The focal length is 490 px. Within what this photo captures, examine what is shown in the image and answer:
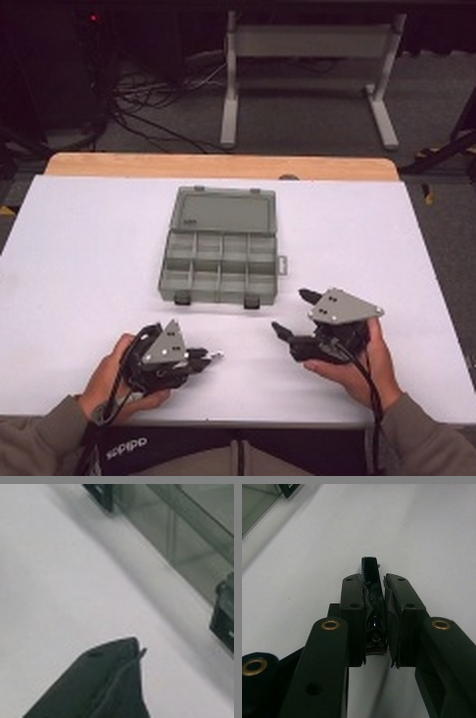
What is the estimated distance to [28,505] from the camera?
0.262 meters

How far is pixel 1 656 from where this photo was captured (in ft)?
0.627

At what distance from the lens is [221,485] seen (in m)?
0.207

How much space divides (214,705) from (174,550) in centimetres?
7.6

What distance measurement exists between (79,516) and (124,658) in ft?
0.565

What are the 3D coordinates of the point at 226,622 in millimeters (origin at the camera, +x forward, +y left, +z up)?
(179, -40, -8)

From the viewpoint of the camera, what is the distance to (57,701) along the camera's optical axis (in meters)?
0.077

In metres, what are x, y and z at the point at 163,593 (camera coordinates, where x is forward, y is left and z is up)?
(0.213, -0.020, 0.003)

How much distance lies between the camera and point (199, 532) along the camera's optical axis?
0.187 metres

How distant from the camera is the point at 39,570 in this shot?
0.741ft

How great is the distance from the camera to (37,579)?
0.221 m

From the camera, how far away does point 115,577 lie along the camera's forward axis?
222 mm

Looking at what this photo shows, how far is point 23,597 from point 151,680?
0.217 ft

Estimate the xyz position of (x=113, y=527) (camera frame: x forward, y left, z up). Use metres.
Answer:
(0.249, 0.000, 0.035)

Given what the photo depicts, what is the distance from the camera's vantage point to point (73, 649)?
0.191 metres
